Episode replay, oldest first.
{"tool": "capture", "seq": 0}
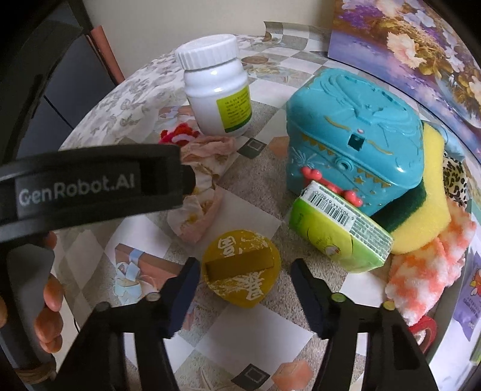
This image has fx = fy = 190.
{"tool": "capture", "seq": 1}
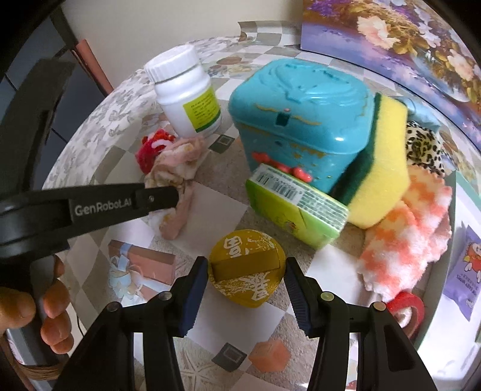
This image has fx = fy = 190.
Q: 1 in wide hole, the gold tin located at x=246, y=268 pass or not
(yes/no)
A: No
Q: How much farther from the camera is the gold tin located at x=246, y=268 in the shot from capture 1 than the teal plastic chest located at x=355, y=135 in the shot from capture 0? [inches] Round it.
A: 2 in
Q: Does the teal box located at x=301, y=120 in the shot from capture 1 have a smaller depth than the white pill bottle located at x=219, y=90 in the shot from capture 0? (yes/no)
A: Yes
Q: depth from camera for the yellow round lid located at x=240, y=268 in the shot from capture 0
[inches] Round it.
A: Approximately 4 in
